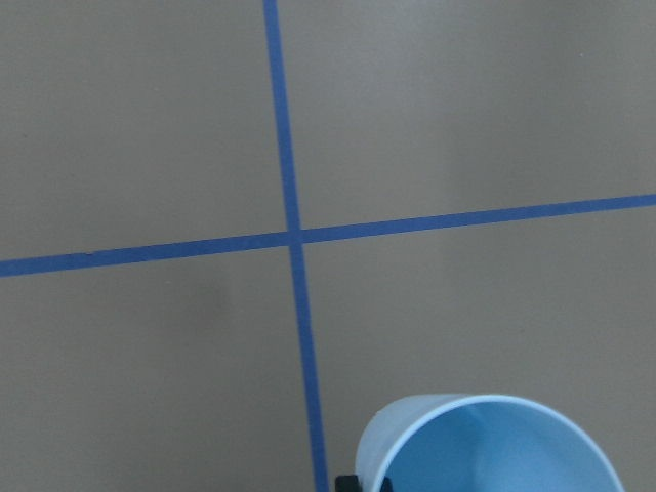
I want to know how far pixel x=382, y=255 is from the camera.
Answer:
0.370 metres
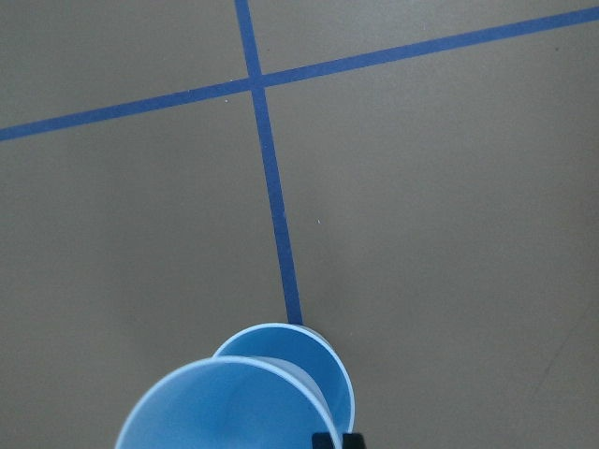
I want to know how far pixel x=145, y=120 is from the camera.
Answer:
0.328 metres
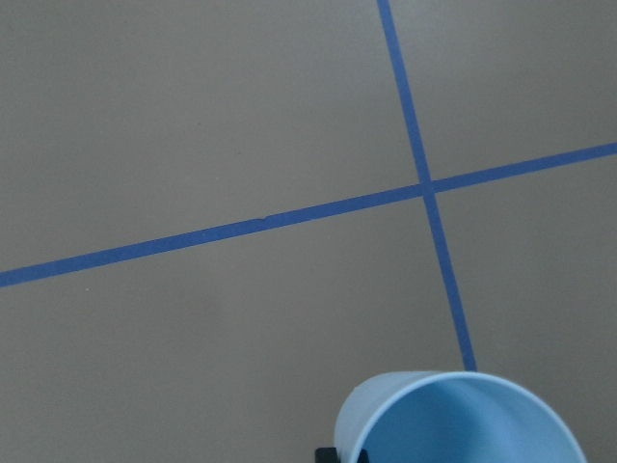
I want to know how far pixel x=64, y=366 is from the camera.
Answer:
0.316 metres
